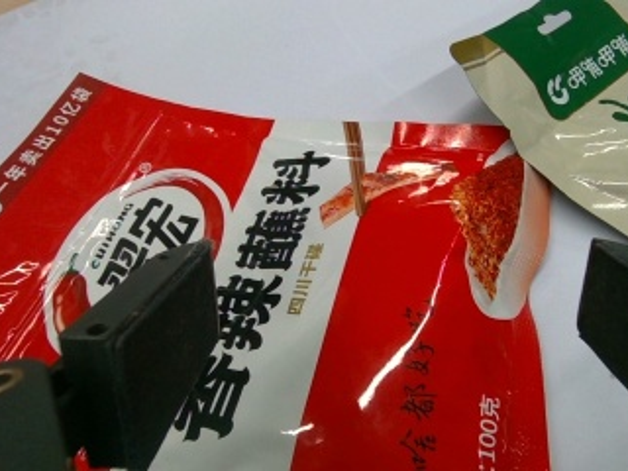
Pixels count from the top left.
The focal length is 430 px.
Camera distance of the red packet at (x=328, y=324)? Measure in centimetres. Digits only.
13.0
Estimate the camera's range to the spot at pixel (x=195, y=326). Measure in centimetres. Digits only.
8.6
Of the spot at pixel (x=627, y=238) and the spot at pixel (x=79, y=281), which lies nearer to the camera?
spot at pixel (x=627, y=238)
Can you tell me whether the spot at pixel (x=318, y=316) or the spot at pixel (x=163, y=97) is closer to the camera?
spot at pixel (x=318, y=316)
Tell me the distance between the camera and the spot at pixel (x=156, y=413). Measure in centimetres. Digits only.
7.2
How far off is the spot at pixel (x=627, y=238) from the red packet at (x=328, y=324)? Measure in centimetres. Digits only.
10.9
